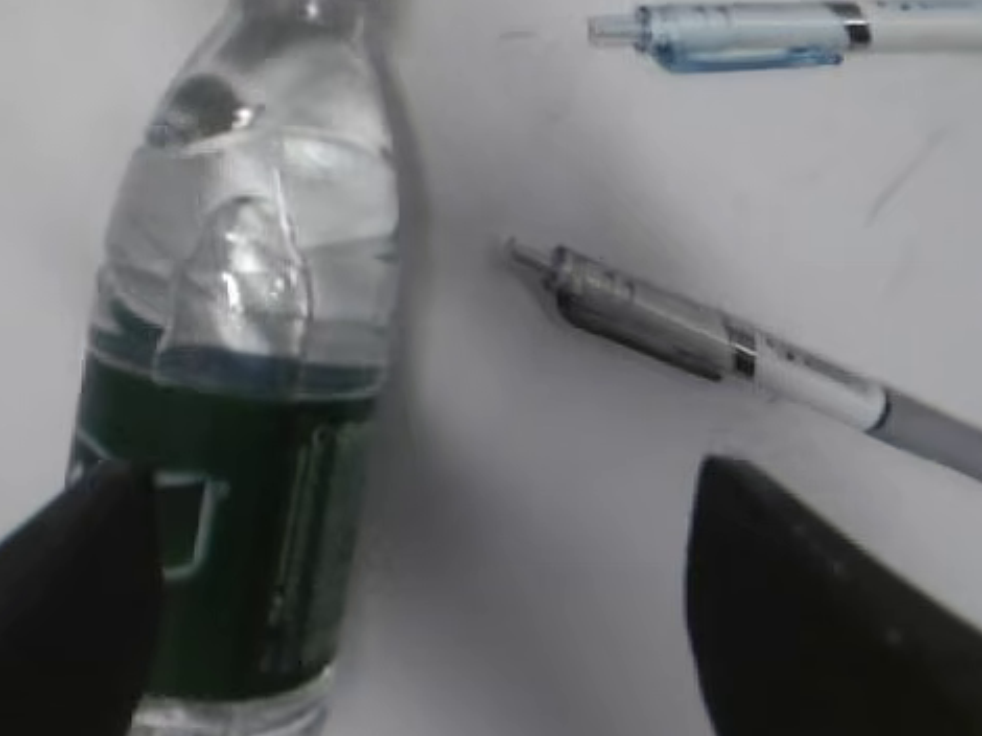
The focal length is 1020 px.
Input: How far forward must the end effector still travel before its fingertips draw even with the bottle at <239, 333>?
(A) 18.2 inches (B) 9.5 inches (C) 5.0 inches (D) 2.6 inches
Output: D
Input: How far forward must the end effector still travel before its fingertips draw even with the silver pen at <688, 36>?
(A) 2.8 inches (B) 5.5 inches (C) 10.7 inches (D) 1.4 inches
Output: B
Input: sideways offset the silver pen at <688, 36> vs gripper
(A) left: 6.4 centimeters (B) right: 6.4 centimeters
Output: B
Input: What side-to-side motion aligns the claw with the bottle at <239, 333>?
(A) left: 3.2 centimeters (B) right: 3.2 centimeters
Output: A
